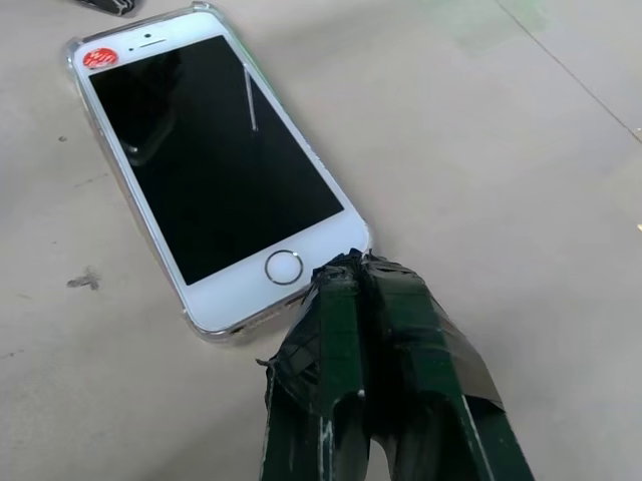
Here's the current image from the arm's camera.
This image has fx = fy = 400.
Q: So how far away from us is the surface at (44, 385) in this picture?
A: About 9.1 centimetres.
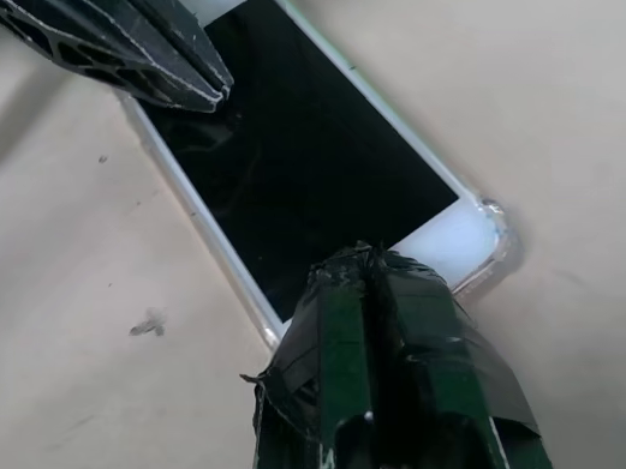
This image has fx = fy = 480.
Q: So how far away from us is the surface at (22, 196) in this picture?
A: About 11.5 centimetres.
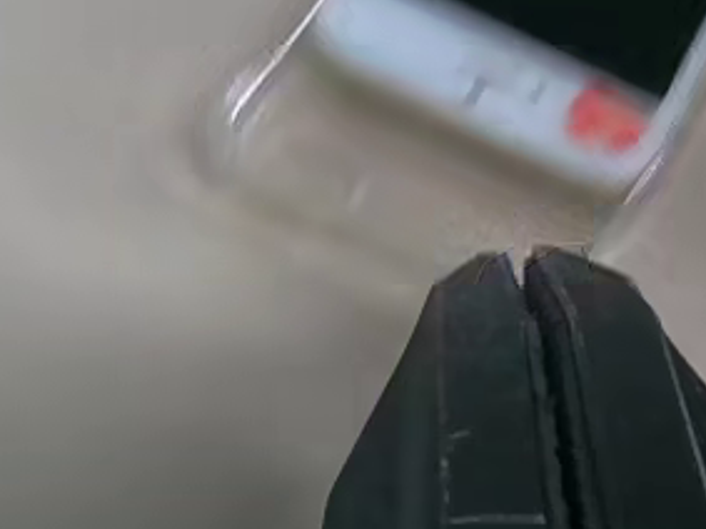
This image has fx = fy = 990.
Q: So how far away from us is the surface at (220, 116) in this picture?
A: About 12.6 centimetres.
